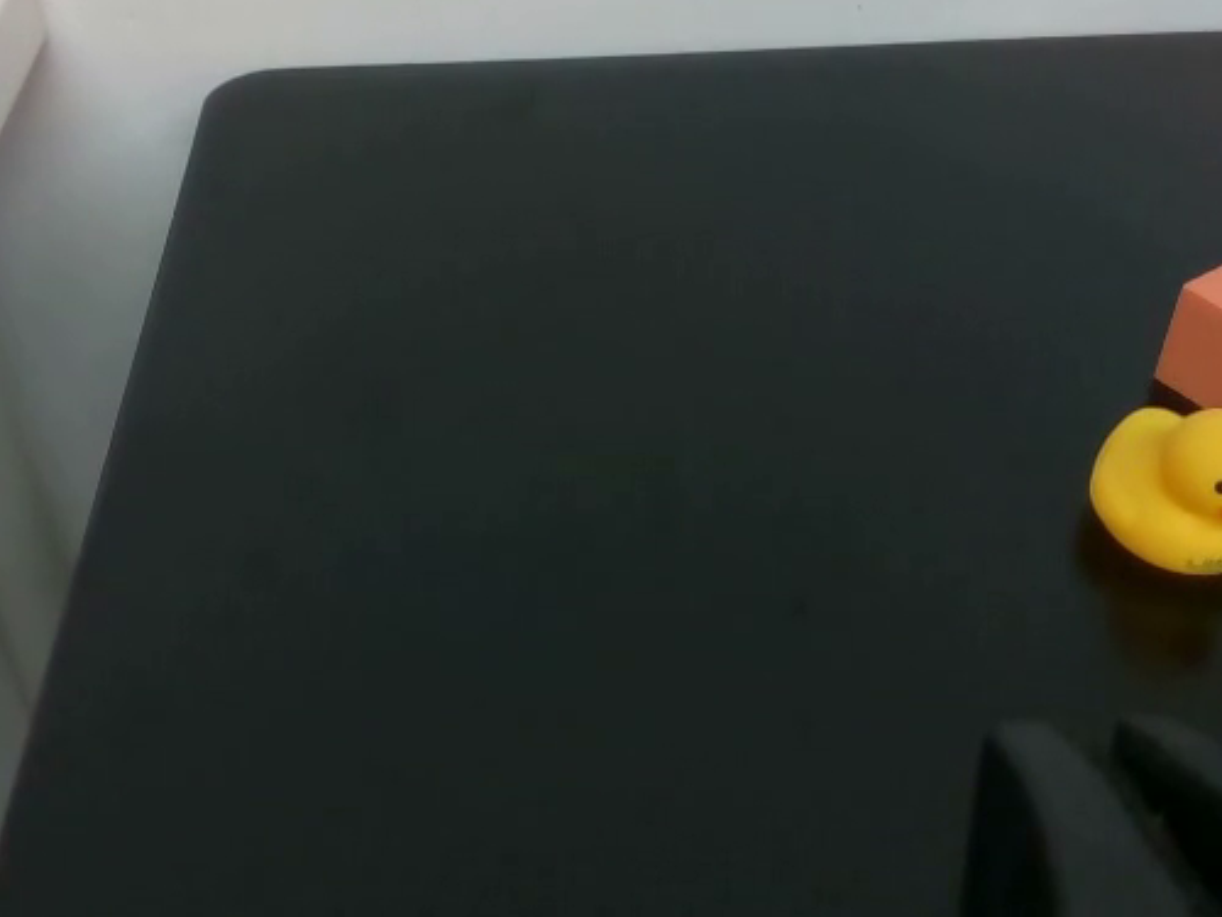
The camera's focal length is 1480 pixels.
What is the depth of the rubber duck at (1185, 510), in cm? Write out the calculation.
Real size ≈ 4.2 cm
Edges: (1185, 419), (1185, 570)
Apparent size = 570 − 419 = 151 px
Depth = focal length × real size ÷ apparent size = 1480 × 4.2 ÷ 151 = 41.2 cm
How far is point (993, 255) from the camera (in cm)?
54.5
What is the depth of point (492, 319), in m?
0.519
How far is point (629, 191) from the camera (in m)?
0.583
